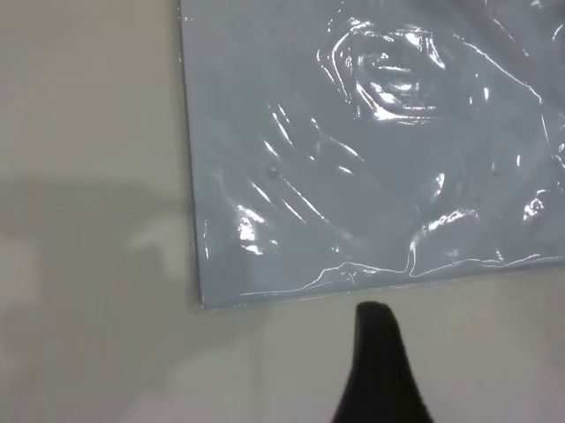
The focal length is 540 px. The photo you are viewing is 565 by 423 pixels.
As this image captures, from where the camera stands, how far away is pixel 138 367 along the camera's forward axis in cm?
32.8

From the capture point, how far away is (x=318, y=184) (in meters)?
0.36

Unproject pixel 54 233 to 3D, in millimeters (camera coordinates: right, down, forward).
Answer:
(-135, 9, 315)

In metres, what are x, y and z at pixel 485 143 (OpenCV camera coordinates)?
(0.147, -0.056, 0.405)

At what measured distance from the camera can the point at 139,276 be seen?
1.083 ft

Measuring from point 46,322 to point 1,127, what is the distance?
4.49 inches

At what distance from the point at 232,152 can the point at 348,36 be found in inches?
4.54

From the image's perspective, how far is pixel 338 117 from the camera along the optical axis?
0.37 metres

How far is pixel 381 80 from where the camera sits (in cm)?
37.9

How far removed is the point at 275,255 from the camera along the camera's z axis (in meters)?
0.36

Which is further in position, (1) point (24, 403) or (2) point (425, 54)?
(2) point (425, 54)

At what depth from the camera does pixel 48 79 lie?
1.035 feet

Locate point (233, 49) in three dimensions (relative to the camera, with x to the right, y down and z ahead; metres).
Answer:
(-0.035, -0.109, 0.350)

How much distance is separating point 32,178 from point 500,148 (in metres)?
0.32

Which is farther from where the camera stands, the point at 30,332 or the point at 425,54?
the point at 425,54

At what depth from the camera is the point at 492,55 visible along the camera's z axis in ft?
1.35

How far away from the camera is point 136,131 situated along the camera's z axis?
1.088 feet

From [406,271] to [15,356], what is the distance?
0.25 meters

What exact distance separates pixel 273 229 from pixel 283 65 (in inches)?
4.30

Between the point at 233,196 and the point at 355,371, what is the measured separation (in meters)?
0.26
